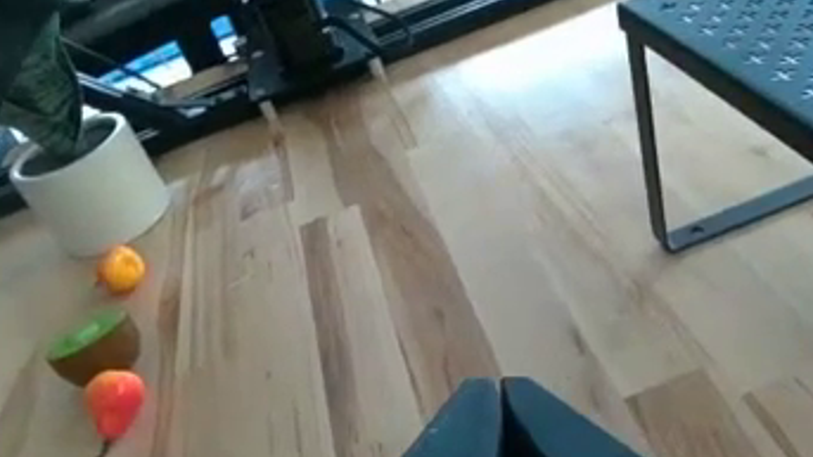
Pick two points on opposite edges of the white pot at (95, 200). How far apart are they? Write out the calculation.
Physical size ≈ 9.2 cm
Opposite edges: (40, 217), (146, 155)
Apparent size = √((146 − 40)² + (217 − 155)²) = 123 px
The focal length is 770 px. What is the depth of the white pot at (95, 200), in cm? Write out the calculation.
Depth = focal length × physical size ÷ apparent size = 770 × 9.2 ÷ 123 = 57.6 cm
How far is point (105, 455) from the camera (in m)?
0.413
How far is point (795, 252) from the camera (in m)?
0.377
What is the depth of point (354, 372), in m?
0.406
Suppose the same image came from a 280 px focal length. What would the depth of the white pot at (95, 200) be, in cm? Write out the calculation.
Depth = focal length × physical size ÷ apparent size = 280 × 9.2 ÷ 123 = 20.9 cm
